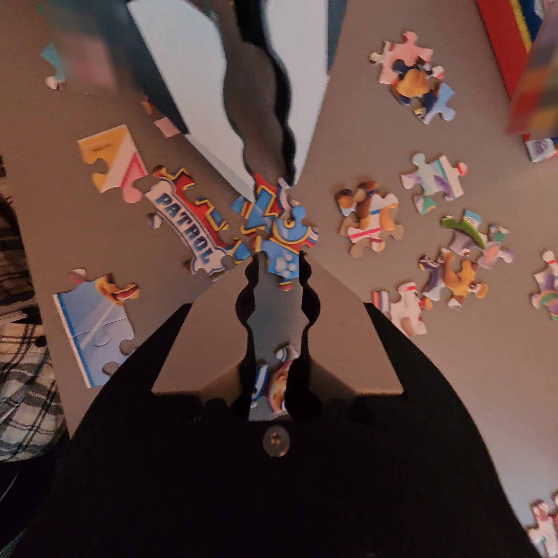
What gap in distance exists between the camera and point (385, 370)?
68 millimetres

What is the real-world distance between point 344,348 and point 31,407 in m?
0.359

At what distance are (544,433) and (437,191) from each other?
0.203 meters

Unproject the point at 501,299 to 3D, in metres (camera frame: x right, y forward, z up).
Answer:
(0.171, 0.180, -0.016)

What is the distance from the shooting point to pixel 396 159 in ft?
0.578

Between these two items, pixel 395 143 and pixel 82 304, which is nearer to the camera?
pixel 82 304

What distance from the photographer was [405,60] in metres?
0.177

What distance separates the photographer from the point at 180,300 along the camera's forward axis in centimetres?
16.2

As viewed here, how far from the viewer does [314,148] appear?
0.172 m

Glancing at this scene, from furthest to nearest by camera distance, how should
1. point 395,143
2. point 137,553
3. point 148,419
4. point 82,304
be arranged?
1. point 395,143
2. point 82,304
3. point 148,419
4. point 137,553

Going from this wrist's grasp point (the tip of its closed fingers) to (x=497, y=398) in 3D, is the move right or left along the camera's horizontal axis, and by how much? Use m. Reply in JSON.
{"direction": "right", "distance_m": 0.165}

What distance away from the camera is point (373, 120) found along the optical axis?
6.91 inches

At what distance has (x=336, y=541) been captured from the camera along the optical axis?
38mm

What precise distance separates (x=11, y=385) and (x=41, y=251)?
0.612 feet

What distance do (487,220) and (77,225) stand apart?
0.298m

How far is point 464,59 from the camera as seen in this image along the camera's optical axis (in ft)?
0.596

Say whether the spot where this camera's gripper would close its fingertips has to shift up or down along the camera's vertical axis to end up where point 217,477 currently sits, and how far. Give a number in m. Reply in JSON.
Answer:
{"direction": "down", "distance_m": 0.052}

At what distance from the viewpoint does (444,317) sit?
0.579ft

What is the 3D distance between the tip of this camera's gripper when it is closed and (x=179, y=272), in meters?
0.071

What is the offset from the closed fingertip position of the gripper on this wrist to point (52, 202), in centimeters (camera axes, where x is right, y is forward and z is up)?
(-15.2, 0.4, 3.7)

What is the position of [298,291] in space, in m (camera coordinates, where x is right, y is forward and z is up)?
(0.014, 0.169, -0.009)

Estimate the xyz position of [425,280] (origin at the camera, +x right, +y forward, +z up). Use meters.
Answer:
(0.110, 0.176, -0.001)

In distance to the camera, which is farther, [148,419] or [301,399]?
[301,399]

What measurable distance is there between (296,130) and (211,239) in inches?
3.40

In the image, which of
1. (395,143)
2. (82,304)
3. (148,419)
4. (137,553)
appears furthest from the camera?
(395,143)

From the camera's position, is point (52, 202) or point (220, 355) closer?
point (220, 355)

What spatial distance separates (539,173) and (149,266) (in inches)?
11.99
